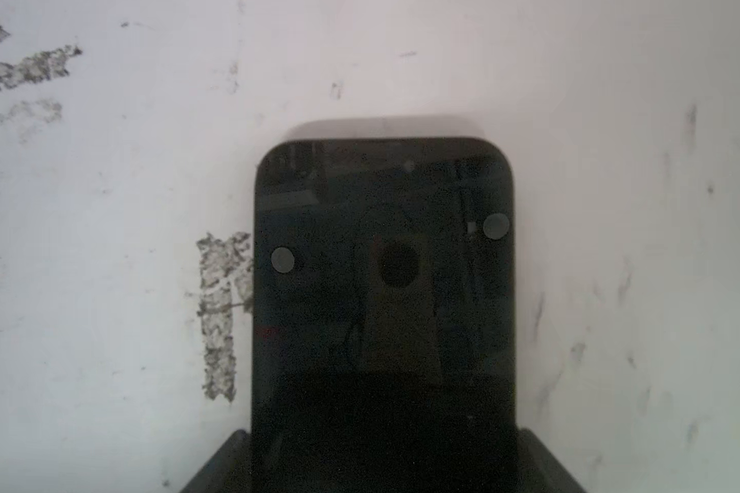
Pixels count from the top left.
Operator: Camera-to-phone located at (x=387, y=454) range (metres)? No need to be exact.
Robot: 0.09 meters.
